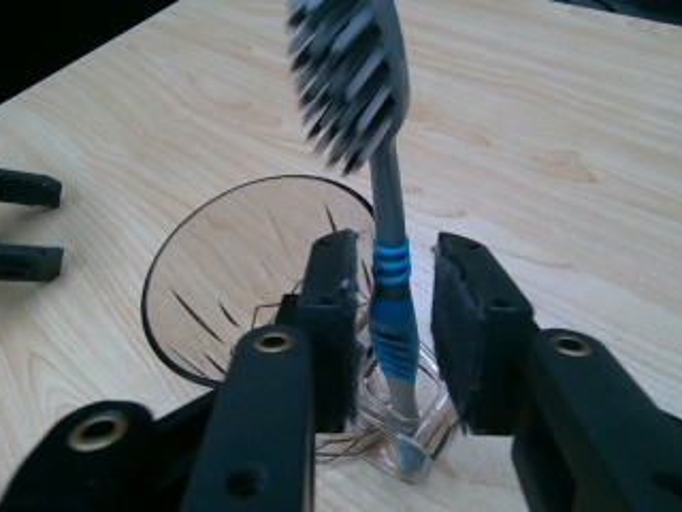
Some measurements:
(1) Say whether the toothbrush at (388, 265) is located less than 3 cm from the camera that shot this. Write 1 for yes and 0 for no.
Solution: 0
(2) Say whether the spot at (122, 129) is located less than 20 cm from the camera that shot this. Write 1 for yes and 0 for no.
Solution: 0
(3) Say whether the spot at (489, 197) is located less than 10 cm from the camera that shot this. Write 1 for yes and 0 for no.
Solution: 0
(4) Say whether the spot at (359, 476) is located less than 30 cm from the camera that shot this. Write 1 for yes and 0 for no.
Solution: 1
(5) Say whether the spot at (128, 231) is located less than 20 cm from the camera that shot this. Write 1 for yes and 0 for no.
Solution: 0
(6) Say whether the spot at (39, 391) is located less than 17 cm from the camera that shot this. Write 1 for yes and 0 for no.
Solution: 0
